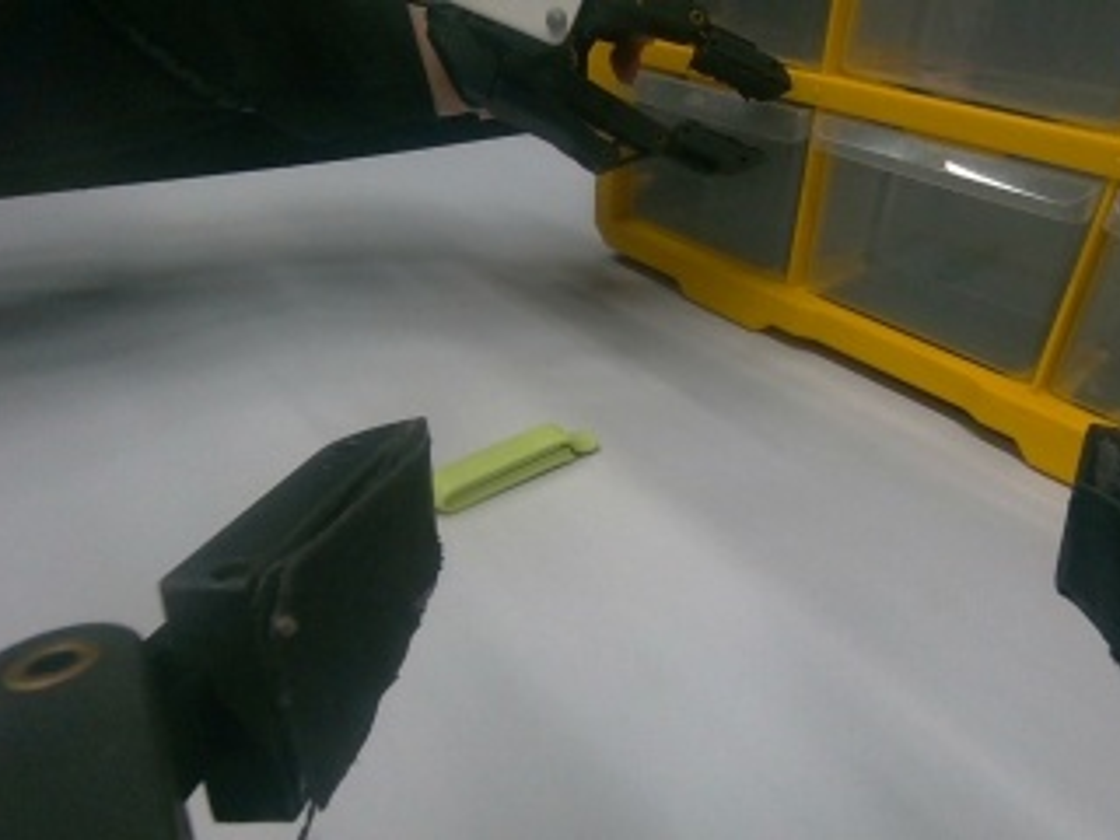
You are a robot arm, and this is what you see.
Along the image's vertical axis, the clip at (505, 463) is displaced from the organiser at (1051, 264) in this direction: down.
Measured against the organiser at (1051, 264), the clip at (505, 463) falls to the left in the image.
